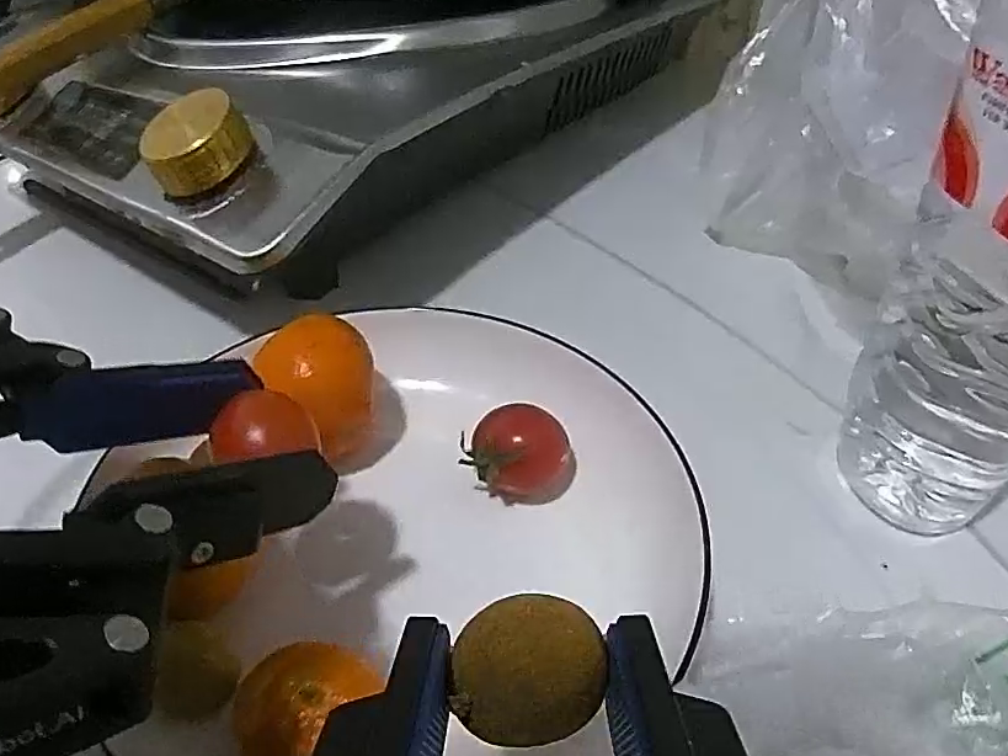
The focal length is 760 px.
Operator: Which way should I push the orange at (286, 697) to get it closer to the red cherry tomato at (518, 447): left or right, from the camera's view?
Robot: right
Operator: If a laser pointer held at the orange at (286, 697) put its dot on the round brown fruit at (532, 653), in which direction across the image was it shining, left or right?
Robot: right
